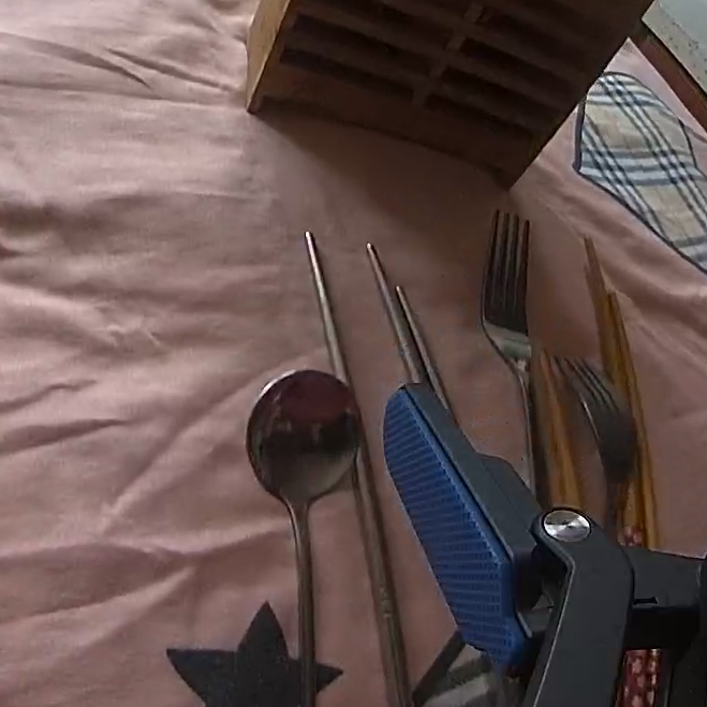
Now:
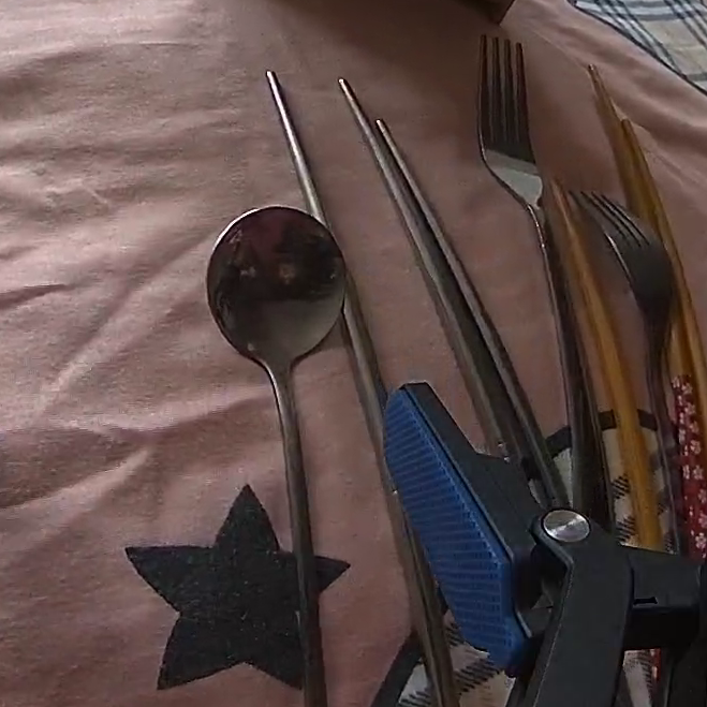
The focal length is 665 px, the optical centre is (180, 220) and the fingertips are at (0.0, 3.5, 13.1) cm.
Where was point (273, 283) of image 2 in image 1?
[305, 440]
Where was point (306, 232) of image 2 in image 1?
[334, 396]
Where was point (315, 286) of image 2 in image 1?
[337, 442]
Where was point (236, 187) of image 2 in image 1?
[272, 341]
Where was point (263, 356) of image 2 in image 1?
[287, 496]
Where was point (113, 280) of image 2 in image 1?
[165, 419]
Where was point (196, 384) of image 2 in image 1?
[230, 516]
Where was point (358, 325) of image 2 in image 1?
[366, 472]
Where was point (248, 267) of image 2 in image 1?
[284, 423]
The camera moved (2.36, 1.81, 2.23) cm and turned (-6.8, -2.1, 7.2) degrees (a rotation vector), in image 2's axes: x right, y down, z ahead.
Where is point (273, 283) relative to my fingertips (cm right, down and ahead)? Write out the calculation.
Match in image 1: (305, 440)
Lens distortion: too large to triangulate
Depth ≈ 15.3 cm
Right of the camera = (x − centre x) × depth ÷ focal length = (273 − 180) × 15.3 ÷ 665 = 2.1 cm
Down from the camera = (y − centre y) × depth ÷ focal length = (283 − 220) × 15.3 ÷ 665 = 1.4 cm
Offset = (right, down, depth) − fingertips = (2.1, 1.4, 15.3) − (0.0, 3.5, 13.1) = (2.1, -2.1, 2.2) cm
If I closed now, would that point be between the fingertips? no
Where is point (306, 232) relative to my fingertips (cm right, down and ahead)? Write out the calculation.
Match in image 1: (334, 396)
Lens distortion: too large to triangulate
Depth ≈ 15.6 cm
Right of the camera = (x − centre x) × depth ÷ focal length = (306 − 180) × 15.6 ÷ 665 = 3.0 cm
Down from the camera = (y − centre y) × depth ÷ focal length = (232 − 220) × 15.6 ÷ 665 = 0.3 cm
Offset = (right, down, depth) − fingertips = (3.0, 0.3, 15.6) − (0.0, 3.5, 13.1) = (3.0, -3.2, 2.5) cm
If I closed now, would that point be between the fingertips? no
